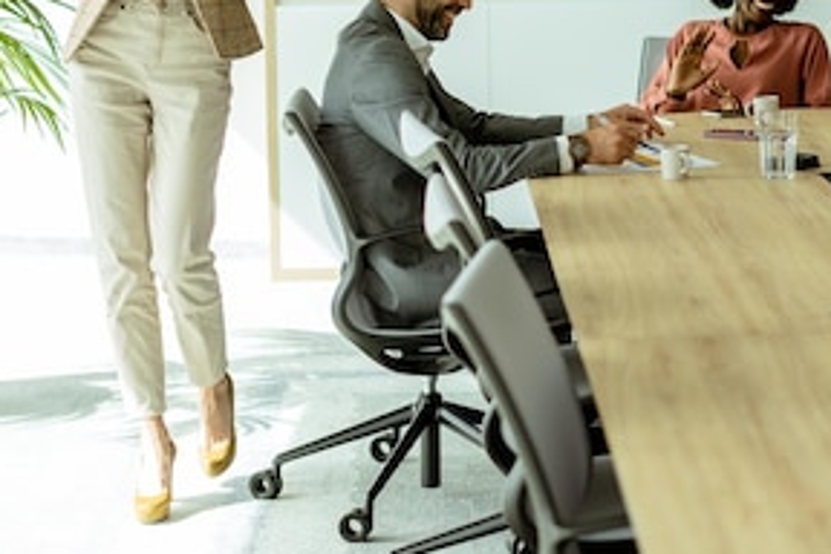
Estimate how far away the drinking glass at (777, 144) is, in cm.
450.0
